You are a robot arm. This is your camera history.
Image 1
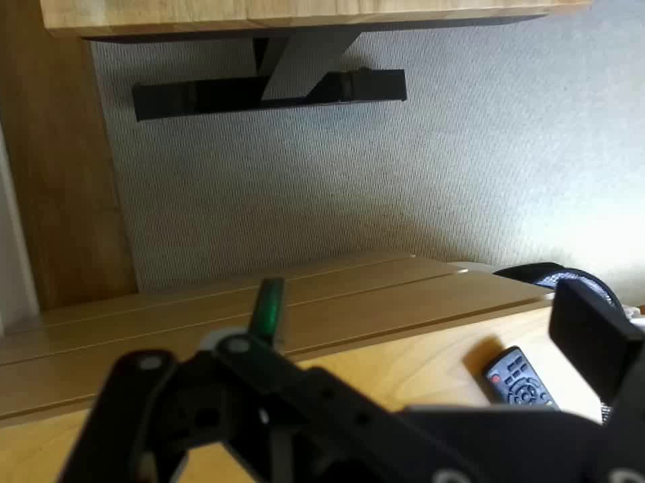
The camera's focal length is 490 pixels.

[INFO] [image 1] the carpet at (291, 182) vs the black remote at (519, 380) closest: black remote
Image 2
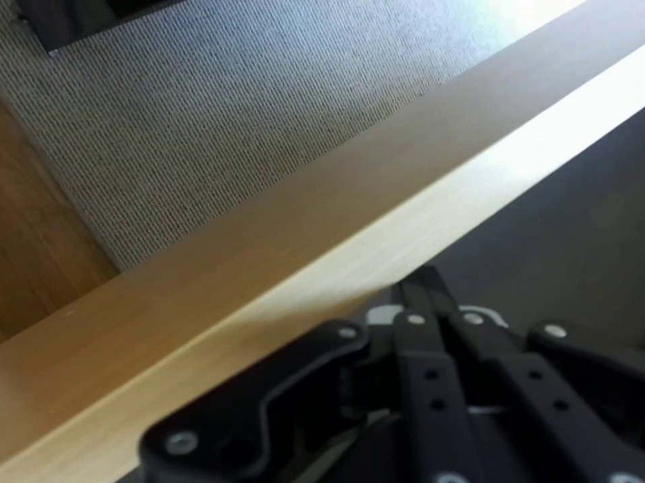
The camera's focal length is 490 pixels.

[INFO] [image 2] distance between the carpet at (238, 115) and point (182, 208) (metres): 0.18
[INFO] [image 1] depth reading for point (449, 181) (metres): 1.30
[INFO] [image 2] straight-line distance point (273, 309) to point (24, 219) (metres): 0.72
